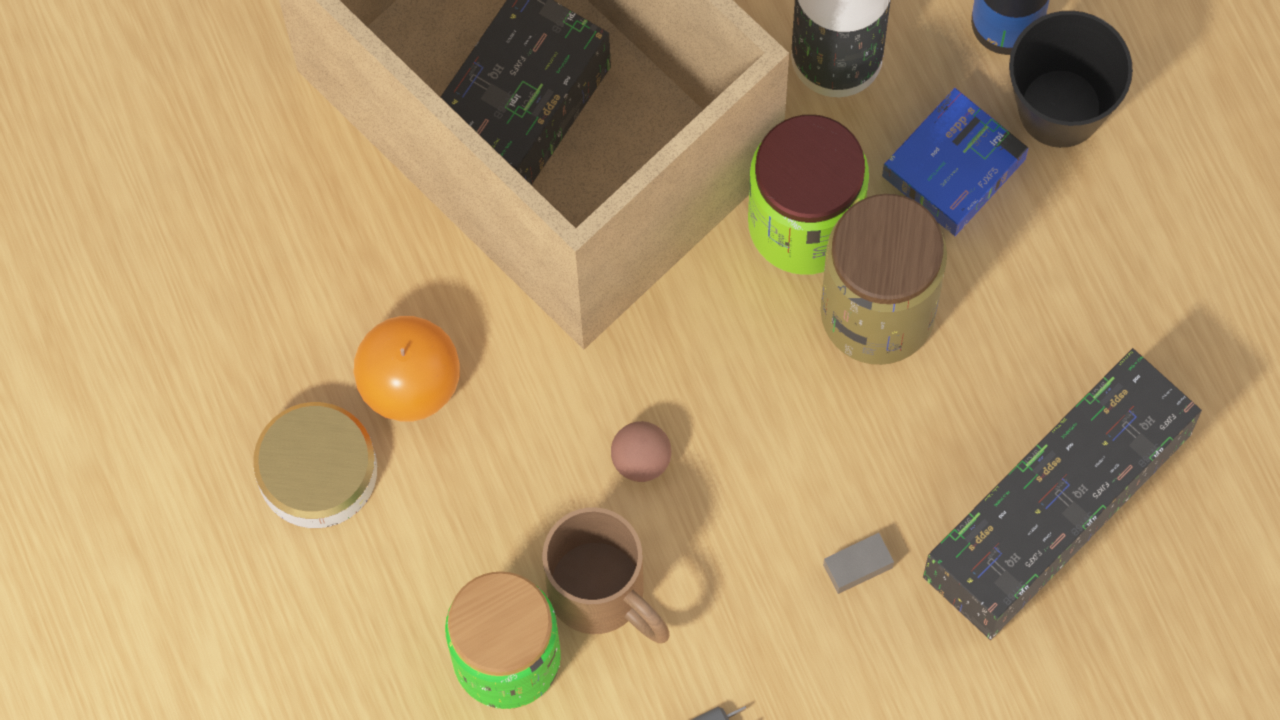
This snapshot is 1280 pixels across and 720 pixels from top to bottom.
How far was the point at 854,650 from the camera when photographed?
108.00 inches

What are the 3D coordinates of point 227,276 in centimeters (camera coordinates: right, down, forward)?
(-29.7, -6.0, 282.9)

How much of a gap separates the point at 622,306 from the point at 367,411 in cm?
19.6

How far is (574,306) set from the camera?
107.35 inches

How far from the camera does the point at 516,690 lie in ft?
8.779

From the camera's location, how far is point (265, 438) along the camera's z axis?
2.757 meters

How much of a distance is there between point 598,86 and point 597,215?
0.279m

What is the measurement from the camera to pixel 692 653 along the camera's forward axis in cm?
274.4

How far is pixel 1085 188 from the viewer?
284.1 cm

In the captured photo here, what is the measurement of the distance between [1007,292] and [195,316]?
582 mm

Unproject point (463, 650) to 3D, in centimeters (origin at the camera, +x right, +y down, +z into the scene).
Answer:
(-11.8, 19.4, 263.2)

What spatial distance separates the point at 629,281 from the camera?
276.4 centimetres

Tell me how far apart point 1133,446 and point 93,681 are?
741 mm

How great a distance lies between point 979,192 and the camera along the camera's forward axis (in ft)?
9.226
